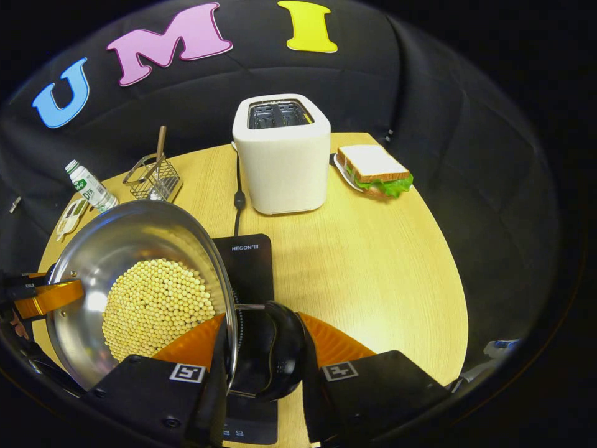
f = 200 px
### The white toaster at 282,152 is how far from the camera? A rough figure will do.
~23 centimeters.

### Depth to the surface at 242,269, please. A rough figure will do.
~24 centimeters.

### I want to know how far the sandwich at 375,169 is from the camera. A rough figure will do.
~34 centimeters.

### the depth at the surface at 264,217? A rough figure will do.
~35 centimeters.

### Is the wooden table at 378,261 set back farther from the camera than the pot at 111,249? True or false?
True.

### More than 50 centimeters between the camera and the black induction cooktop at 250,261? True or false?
False.

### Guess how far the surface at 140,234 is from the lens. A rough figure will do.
~18 centimeters.

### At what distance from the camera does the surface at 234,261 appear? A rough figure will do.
~24 centimeters.

